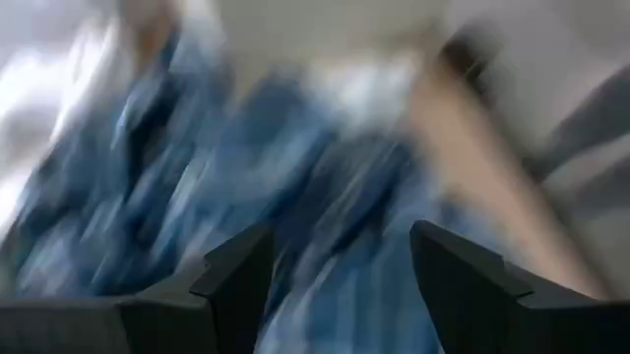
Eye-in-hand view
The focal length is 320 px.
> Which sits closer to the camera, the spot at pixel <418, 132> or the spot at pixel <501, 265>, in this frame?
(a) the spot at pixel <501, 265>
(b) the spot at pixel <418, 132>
a
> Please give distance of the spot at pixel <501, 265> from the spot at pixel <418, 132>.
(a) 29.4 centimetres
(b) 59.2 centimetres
a
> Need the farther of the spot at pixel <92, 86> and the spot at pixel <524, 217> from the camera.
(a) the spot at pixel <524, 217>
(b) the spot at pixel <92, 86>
a
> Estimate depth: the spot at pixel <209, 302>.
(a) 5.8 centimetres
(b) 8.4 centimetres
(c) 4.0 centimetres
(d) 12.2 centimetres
a
